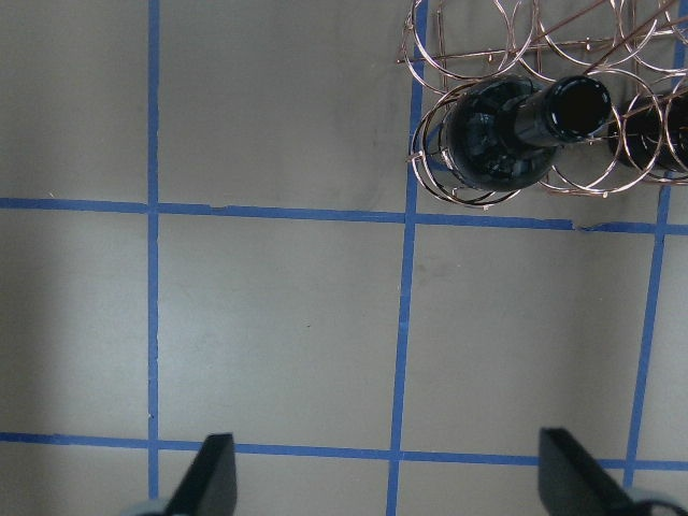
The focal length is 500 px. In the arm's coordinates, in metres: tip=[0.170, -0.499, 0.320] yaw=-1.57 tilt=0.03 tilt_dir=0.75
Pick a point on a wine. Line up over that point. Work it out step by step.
Wine: at (496, 142)
Going straight down, the gripper lands at: (366, 293)
Gap right in the image ≈ 0.073 m
Gap up in the image ≈ 0.115 m
Image right, in the arm's axes = (cos(yaw), sin(yaw)) = (cos(-1.57), sin(-1.57)) = (0.001, -1.000)
Image up, in the arm's axes = (-sin(yaw), cos(yaw)) = (1.000, 0.001)
Move = gap right × image right + gap up × image up = 0.073 × (0.001, -1.000) + 0.115 × (1.000, 0.001) = (0.115, -0.073) m
Goal = tip + move = (0.170, -0.499) + (0.115, -0.073) = (0.285, -0.572) m
Distance to move = √(0.115² + (-0.073)²) = 0.136 m
Lined up before moving (within 0.02 m)? 0.136 ≥ 0.02, so no
